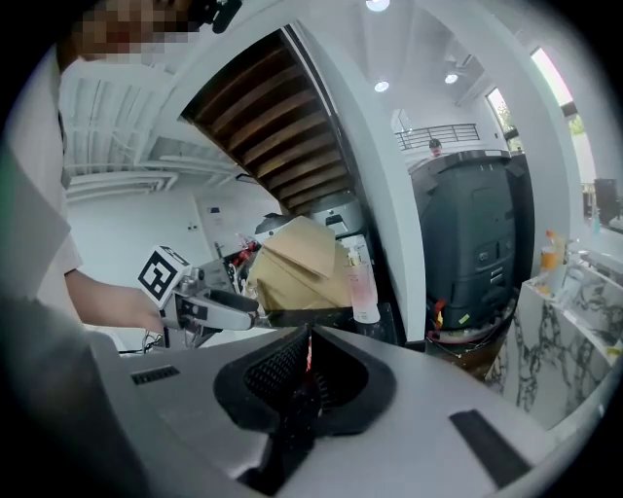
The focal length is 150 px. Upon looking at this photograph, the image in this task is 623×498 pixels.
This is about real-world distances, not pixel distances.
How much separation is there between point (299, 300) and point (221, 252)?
2.56 meters

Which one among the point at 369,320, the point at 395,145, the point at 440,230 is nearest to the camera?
the point at 369,320

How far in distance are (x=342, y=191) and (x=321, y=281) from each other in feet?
6.74

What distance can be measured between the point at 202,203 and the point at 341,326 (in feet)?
9.83

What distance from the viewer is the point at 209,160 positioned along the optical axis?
6.088ft

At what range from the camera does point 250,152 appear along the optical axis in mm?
1587

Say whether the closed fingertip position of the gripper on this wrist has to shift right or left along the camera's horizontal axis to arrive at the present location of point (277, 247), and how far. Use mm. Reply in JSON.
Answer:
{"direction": "left", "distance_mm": 108}

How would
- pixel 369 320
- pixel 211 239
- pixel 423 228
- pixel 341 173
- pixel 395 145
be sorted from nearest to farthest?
pixel 369 320 < pixel 395 145 < pixel 423 228 < pixel 341 173 < pixel 211 239

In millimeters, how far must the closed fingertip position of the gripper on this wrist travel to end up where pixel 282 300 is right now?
535

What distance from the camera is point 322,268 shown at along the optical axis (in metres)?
0.51

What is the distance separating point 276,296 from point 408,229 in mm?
630

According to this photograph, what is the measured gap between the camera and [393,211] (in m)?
0.57

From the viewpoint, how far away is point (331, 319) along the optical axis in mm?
472

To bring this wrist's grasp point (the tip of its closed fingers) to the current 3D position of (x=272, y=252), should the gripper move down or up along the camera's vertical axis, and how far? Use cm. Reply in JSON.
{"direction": "up", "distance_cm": 5.0}

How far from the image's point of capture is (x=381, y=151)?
0.50 m

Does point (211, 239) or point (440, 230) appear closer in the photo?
point (440, 230)

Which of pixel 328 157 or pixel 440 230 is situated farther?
pixel 328 157

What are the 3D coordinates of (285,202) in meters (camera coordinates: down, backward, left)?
(-0.881, -2.543, 0.473)

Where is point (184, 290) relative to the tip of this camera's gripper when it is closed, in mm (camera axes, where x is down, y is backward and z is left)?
(1, -58, 172)

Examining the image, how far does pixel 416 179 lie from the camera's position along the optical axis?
64.8 centimetres

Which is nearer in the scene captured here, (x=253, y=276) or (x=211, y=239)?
(x=253, y=276)

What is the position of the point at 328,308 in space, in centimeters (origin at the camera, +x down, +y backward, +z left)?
(22.0, -54.0, -6.3)

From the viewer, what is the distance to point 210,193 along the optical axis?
2.42m

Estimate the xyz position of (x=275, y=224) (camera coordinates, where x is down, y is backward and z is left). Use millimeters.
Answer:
(-300, -1556, 392)

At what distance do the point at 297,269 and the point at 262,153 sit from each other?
1.74 metres

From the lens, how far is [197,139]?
1248 millimetres

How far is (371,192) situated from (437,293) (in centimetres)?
102.6
